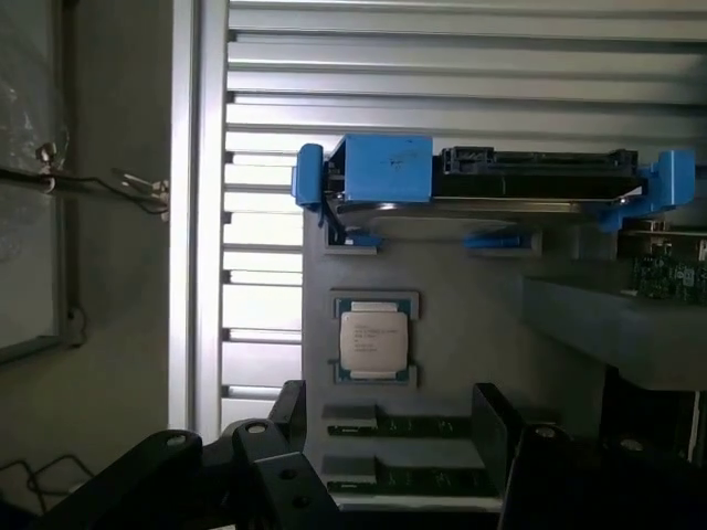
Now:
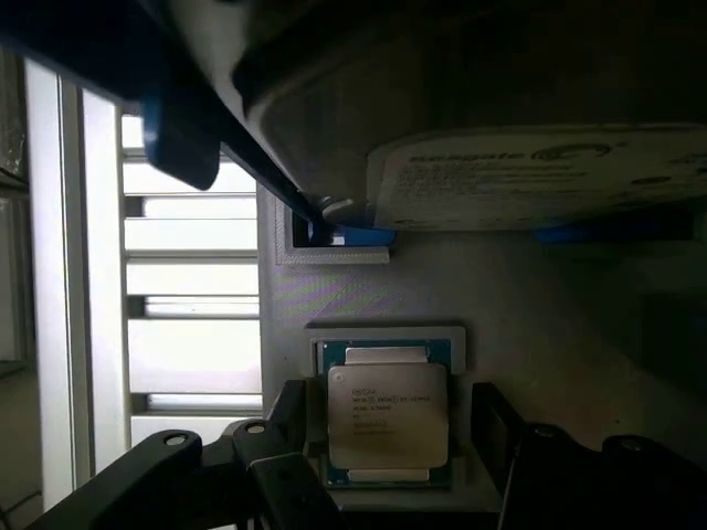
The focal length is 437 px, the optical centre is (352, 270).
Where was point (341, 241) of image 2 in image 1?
[351, 242]
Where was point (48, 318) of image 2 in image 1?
[176, 282]
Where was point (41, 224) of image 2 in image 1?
[174, 226]
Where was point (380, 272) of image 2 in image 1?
[371, 259]
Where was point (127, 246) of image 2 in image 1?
[224, 241]
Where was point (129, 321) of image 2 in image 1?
[223, 285]
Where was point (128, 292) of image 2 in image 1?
[224, 268]
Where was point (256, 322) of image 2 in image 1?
[300, 288]
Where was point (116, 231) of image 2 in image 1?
[218, 232]
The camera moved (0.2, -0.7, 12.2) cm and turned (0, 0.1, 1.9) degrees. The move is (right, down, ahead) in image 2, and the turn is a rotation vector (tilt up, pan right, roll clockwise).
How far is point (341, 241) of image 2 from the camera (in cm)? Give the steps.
Match in image 1: (351, 242)
Lens distortion: small
Corrected for the turn = (351, 242) rotated by (0, -0.1, -1.9) degrees = (349, 242)
Shift in x = 349 - 341 = 8 px, too small to triangulate
Depth: about 15.5 cm
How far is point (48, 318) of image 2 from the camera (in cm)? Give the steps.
Match in image 1: (176, 282)
Lens distortion: small
Corrected for the turn = (176, 282) rotated by (0, -0.1, -1.9) degrees = (176, 288)
Shift in x = 176 - 48 = 128 px
Pixels from centre = 176 - 352 = -176 px
Depth = (focal length * move right - pixels from centre * move ahead) / shift = (437 * 0.2 - (-176) * 12.2) / 128 = (87.4 - (-2147.2)) / 128 = 2234.6 / 128 = 17.5 cm
